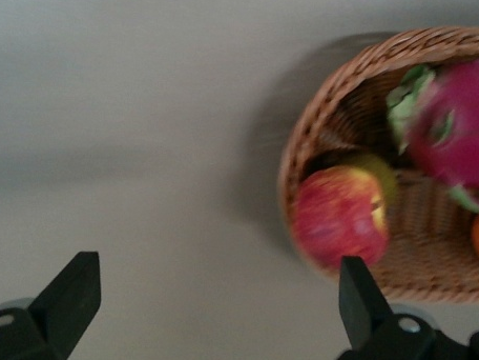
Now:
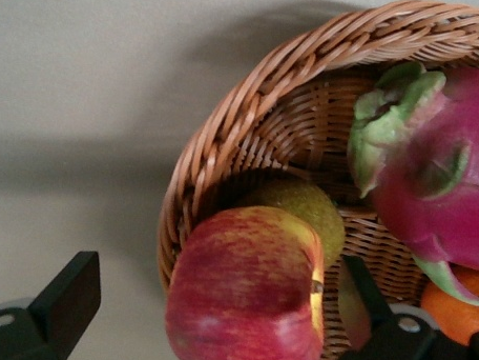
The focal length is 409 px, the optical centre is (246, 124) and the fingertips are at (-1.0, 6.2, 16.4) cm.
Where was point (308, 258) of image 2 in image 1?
[367, 187]
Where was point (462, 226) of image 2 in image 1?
[461, 159]
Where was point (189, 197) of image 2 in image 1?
[294, 168]
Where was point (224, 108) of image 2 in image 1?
[305, 114]
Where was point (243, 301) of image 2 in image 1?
[333, 211]
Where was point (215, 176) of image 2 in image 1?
[308, 155]
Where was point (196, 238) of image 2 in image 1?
[303, 187]
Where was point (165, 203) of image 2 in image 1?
[281, 173]
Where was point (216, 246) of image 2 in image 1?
[315, 187]
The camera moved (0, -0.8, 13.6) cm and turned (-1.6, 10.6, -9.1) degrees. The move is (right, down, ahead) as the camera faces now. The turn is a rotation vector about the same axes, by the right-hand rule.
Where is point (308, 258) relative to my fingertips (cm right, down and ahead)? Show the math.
In image 1: (367, 187)
Lens distortion: small
With the camera's turn undone = (367, 187) rotated by (1.6, -10.6, 9.1) degrees = (278, 185)
Shift in y = 185 - 258 = -73 px
Pixels from centre = 185 - 124 = 61 px
Depth = (focal length * move down - pixels from centre * move ahead) / shift = (409 * (-0.8) - 61 * 13.6) / (-73) = (-327.2 - 829.6) / (-73) = -1156.8 / (-73) = 15.8 cm
Right of the camera = (x - centre x) * depth / focal length = (308 - 246) * 15.8 / 409 = 2.4 cm
Down from the camera = (y - centre y) * depth / focal length = (258 - 124) * 15.8 / 409 = 5.2 cm
From the fingertips = (right, down, depth) - fingertips = (2.4, 5.2, 15.8) - (-1.0, 6.2, 16.4) = (3.4, -1.0, -0.6) cm
Between the fingers? maybe
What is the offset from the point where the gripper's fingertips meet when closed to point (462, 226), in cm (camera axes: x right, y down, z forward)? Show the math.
In image 1: (461, 159)
Lens distortion: small
With the camera's turn undone = (461, 159) rotated by (1.6, -10.6, 9.1) degrees = (365, 171)
Shift in x = 365 - 462 = -97 px
Pixels from centre = 365 - 246 = 119 px
Depth = (focal length * move right - pixels from centre * move ahead) / shift = (409 * 0 - 119 * 13.6) / (-97) = (0 - 1618.4) / (-97) = -1618.4 / (-97) = 16.7 cm
Right of the camera = (x - centre x) * depth / focal length = (462 - 246) * 16.7 / 409 = 8.8 cm
Down from the camera = (y - centre y) * depth / focal length = (226 - 124) * 16.7 / 409 = 4.2 cm
From the fingertips = (right, down, depth) - fingertips = (8.8, 4.2, 16.7) - (-1.0, 6.2, 16.4) = (9.8, -2.0, 0.3) cm
Between the fingers? no
